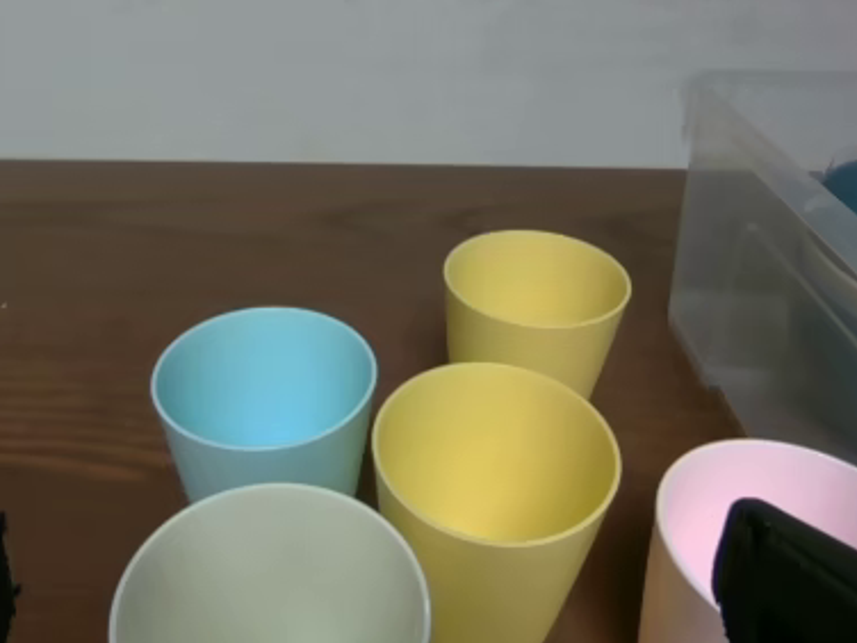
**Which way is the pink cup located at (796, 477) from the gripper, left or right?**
right

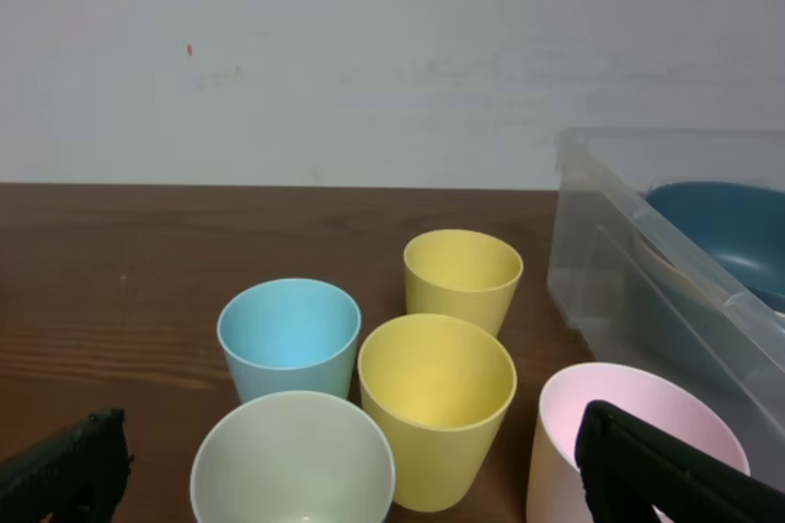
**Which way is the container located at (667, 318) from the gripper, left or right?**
right

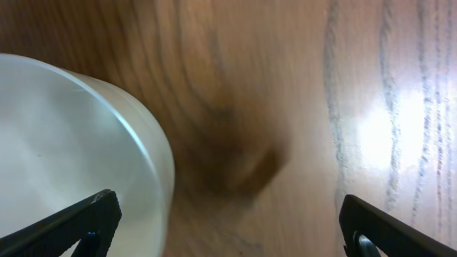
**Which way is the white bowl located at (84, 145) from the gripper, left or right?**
left

